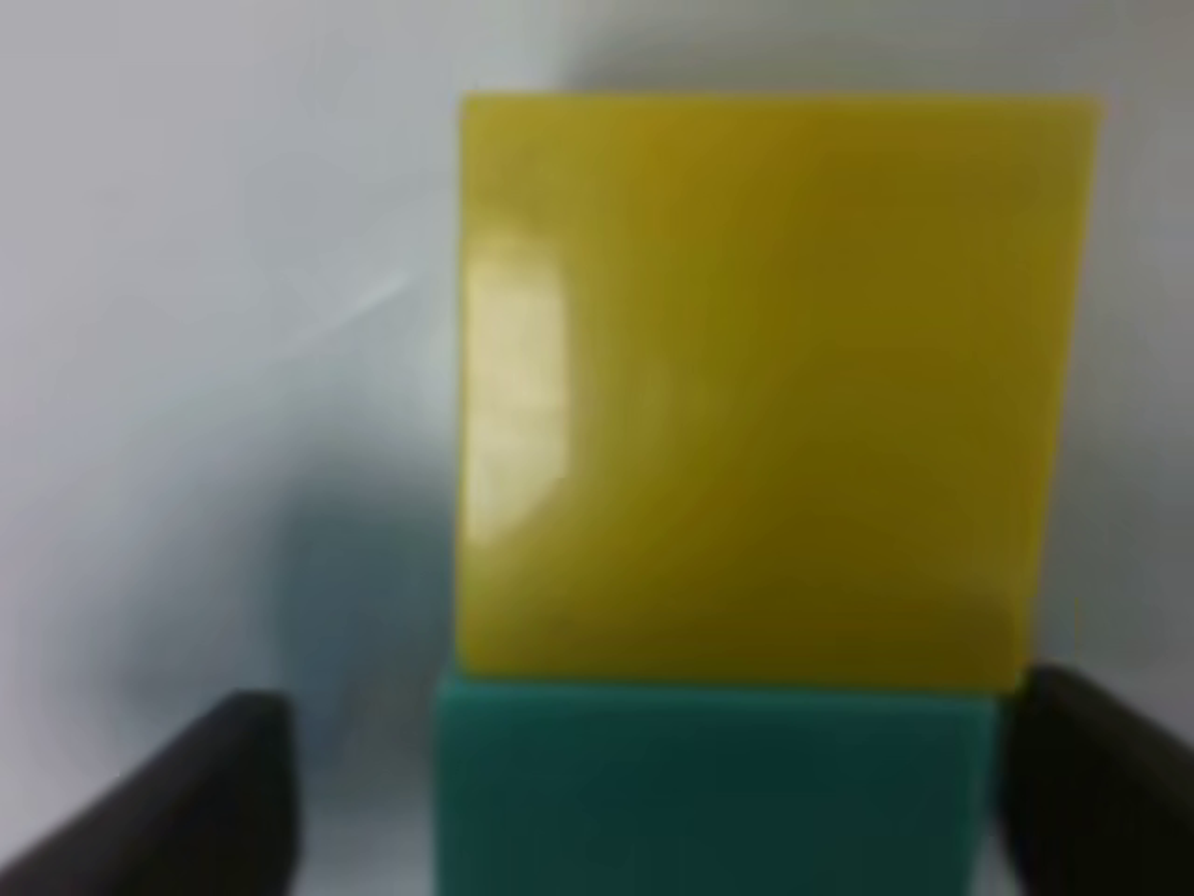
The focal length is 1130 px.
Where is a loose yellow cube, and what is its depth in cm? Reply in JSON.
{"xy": [765, 392], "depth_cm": 9.1}
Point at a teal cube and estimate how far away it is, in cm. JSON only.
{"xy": [709, 784], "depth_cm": 9.7}
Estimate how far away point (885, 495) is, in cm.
9.2
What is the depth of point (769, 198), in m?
0.088
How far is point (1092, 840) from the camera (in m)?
0.100
